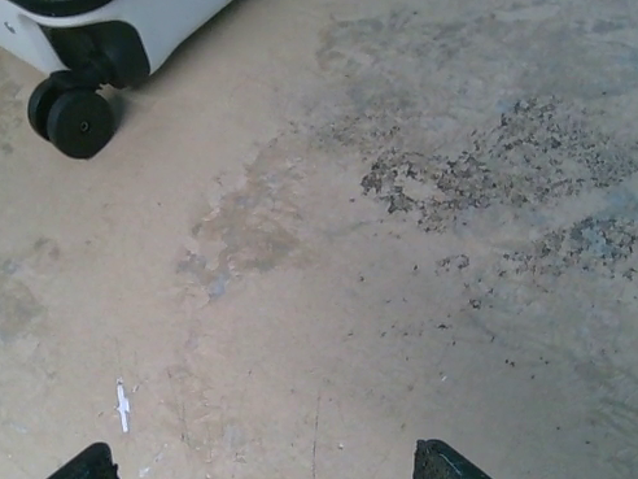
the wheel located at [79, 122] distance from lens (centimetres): 41
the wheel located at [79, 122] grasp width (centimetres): 6
